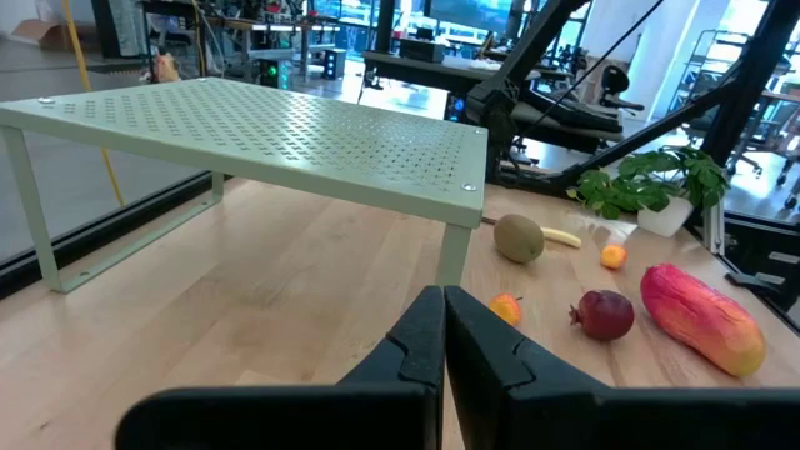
Q1. hey, quick one: which side does the rack seen at (261, 125) need to scoot toward to be centred horizontally in the picture?
A. left B. right
A1. B

Q2. Which side of the mango are the jaws on in the picture, left or right?
A. right B. left
A2. B

Q3. To place the rack seen at (261, 125) at the mango, would a person move it down or up in the picture?
A. down B. up
A3. A

